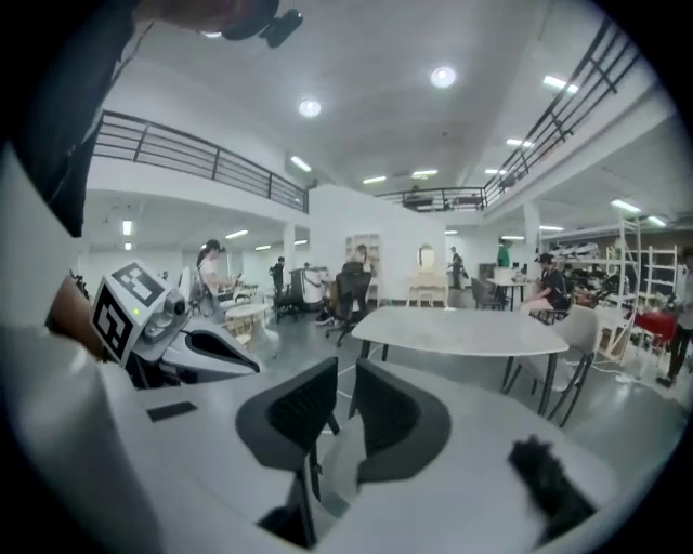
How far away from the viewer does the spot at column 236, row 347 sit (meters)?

Roughly 0.183 meters from the viewpoint.

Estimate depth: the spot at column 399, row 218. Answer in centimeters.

Maybe 382.0 centimeters.

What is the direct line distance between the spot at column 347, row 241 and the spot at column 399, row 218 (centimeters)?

approx 146.2 centimeters

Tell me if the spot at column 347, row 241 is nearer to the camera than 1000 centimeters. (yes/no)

Yes

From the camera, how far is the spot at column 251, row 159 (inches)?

The spot at column 251, row 159 sits about 122.5 inches away.

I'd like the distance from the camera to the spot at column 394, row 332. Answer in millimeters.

869 millimeters.

